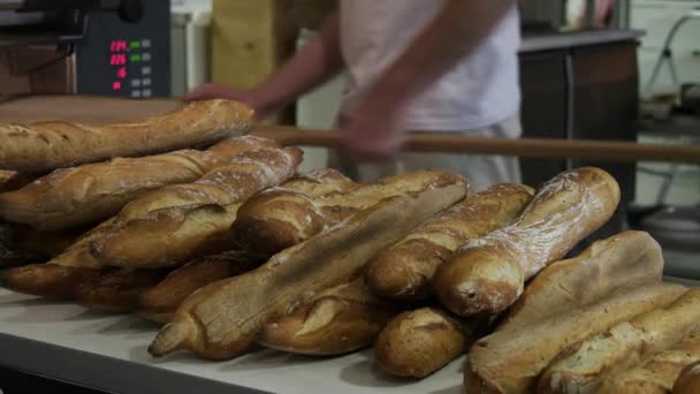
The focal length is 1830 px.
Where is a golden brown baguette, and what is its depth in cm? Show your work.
Pixel: (296, 274)
Endpoints: (156, 355), (462, 182)
Span in the image = √((462 - 156)² + (355 - 182)²) = 352 px
True span ≈ 46.0 cm
Distance = focal length × true span / span in the image = 1830 × 46.0 / 352 = 239.1 cm
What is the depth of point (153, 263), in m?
2.471
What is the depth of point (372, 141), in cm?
252.2
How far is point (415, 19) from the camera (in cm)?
359.9
